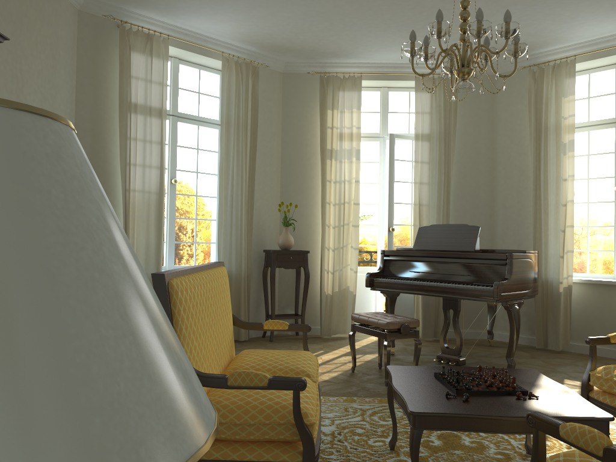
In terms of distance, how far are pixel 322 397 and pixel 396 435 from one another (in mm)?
1128

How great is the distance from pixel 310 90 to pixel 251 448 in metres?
5.75

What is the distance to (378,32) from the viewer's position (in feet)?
19.7

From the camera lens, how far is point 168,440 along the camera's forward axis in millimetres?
236

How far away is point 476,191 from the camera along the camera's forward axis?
705 centimetres

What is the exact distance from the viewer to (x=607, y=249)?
20.7 ft

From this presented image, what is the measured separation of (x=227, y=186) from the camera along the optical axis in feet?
20.8

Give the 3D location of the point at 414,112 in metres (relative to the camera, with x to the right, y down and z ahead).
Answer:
(1.39, -1.54, 6.92)

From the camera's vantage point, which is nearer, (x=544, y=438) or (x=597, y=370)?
(x=544, y=438)

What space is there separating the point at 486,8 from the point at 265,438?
4874mm

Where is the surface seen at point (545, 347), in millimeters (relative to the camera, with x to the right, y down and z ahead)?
(2821, 1384, 6342)

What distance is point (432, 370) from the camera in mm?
3091

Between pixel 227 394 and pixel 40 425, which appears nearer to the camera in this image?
pixel 40 425

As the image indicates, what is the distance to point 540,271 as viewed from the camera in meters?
6.37

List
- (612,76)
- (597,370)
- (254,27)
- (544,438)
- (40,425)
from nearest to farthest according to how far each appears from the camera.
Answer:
(40,425) < (544,438) < (597,370) < (254,27) < (612,76)

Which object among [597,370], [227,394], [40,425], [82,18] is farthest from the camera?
[82,18]

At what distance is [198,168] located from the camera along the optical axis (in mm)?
6617

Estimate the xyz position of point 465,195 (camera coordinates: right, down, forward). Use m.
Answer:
(2.09, -0.47, 7.05)

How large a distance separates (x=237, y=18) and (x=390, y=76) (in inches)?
91.6

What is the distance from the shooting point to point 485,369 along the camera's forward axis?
284 centimetres

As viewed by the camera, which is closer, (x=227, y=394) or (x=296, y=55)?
(x=227, y=394)

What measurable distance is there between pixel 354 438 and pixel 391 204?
13.7 feet

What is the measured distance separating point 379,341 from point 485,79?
398 centimetres
